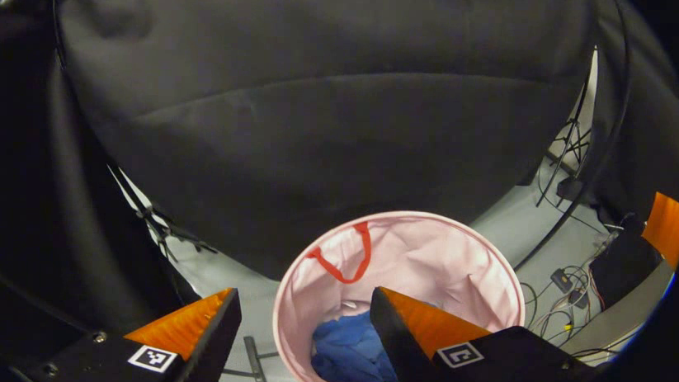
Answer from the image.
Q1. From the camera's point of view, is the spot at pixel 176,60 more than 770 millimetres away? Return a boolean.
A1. False

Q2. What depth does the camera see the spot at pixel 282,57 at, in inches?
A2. Approx. 16.0 inches

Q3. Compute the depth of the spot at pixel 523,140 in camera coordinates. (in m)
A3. Approx. 0.571 metres

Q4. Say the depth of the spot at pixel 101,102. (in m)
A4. Approx. 0.338 metres

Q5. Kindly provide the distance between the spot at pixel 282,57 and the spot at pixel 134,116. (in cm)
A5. Approx. 32.2 centimetres

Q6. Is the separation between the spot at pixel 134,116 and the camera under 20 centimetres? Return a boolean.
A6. False

